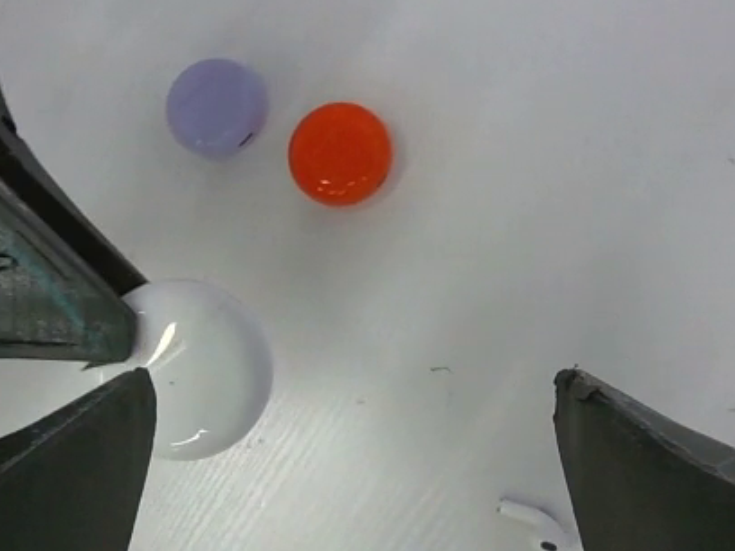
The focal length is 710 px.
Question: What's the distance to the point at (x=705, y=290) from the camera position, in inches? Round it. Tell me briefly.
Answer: The point at (x=705, y=290) sits 12 inches from the camera.

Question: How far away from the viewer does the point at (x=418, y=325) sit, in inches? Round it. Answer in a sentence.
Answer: The range from the camera to the point at (x=418, y=325) is 13 inches.

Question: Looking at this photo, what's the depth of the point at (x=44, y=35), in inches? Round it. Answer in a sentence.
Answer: The z-distance from the camera to the point at (x=44, y=35) is 15 inches.

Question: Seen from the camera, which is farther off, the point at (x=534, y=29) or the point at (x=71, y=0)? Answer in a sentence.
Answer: Comparing how far the point at (x=534, y=29) and the point at (x=71, y=0) are from the camera, the farther is the point at (x=71, y=0).

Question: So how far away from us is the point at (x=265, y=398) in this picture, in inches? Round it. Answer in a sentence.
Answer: The z-distance from the camera to the point at (x=265, y=398) is 8 inches.

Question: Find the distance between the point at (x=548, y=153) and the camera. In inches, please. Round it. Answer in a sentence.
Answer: The distance from the camera to the point at (x=548, y=153) is 13 inches.

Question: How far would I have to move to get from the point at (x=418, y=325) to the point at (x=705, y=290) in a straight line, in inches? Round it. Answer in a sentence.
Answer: The distance separating the point at (x=418, y=325) and the point at (x=705, y=290) is roughly 5 inches.

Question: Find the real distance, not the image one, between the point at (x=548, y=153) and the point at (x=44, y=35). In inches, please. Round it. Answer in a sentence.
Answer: As the crow flies, the point at (x=548, y=153) to the point at (x=44, y=35) is 11 inches.

